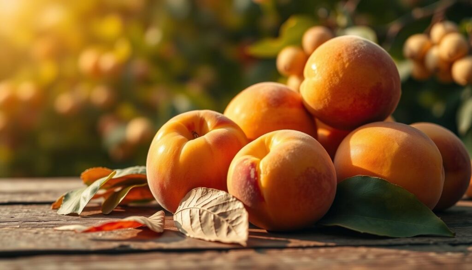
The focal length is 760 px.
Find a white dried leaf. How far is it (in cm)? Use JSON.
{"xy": [212, 217], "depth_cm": 45.8}
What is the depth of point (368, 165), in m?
0.497
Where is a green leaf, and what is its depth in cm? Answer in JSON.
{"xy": [381, 210], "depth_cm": 47.2}
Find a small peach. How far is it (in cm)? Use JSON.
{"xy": [283, 180], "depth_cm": 45.5}
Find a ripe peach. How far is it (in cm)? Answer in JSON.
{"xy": [393, 158], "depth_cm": 49.1}
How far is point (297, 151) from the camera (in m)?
0.462
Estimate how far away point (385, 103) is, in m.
0.538
